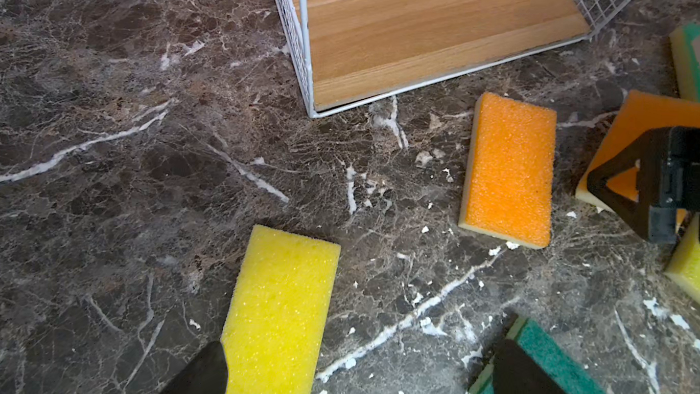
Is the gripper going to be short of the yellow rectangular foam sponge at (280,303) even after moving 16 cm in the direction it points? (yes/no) No
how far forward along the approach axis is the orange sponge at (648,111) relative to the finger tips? 21 cm
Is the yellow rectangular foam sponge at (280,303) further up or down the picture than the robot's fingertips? Up
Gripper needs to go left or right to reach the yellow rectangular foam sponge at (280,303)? Left
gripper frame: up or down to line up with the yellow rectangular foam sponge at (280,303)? Down
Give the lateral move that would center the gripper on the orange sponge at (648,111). Right: 25 cm
